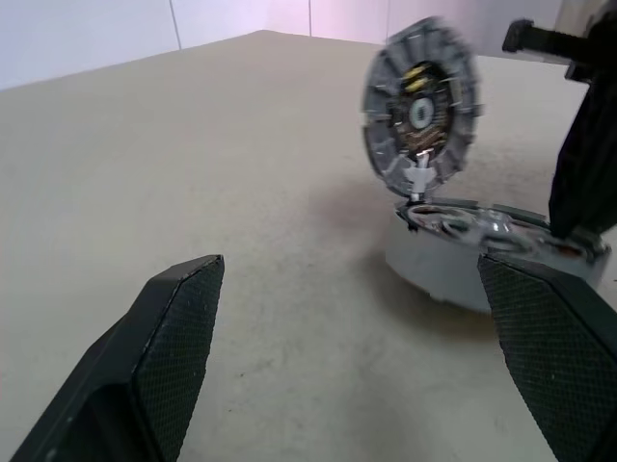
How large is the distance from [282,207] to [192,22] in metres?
0.742

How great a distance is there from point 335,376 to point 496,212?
10.4 centimetres

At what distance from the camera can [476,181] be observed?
0.267 m

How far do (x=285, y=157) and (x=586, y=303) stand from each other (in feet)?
0.874

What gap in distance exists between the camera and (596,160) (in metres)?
0.144

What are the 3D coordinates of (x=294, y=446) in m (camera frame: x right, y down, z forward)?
(-0.006, 0.072, 0.128)

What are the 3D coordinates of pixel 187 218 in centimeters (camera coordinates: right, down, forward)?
(-8.1, -1.1, 24.9)

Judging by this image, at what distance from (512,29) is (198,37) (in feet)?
2.693

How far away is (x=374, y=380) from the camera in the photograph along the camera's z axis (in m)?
0.147

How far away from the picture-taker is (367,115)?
0.560 ft

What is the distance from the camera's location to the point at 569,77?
0.153 m

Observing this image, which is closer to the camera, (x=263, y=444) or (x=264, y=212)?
(x=263, y=444)

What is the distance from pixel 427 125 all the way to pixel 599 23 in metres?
0.072

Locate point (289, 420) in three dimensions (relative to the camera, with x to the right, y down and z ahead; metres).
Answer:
(-0.008, 0.067, 0.136)

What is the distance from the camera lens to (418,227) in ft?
0.518

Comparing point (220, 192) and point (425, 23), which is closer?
point (425, 23)

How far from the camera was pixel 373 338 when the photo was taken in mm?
162

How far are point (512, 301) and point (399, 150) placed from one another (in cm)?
11.0

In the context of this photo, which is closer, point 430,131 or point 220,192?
point 430,131

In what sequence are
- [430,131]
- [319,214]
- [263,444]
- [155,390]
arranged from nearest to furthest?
[155,390] → [263,444] → [430,131] → [319,214]

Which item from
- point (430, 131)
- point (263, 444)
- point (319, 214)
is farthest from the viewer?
point (319, 214)

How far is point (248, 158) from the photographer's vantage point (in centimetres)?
31.6

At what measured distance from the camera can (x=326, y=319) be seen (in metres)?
0.173
